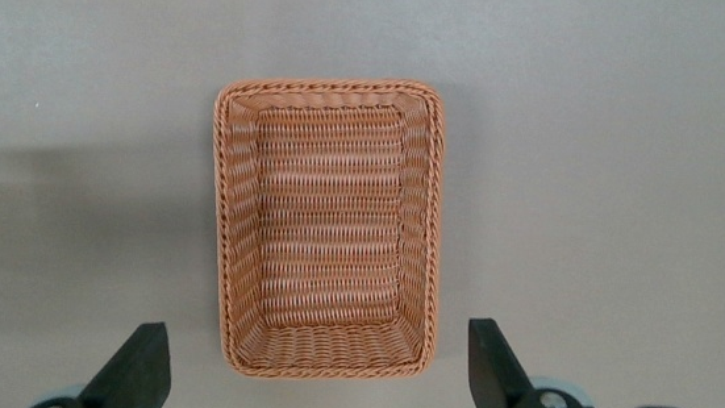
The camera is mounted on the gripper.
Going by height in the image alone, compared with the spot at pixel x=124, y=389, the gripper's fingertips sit higher.
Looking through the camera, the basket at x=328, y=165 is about 0.60 m away.
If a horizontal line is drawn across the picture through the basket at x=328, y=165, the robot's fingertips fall below it.
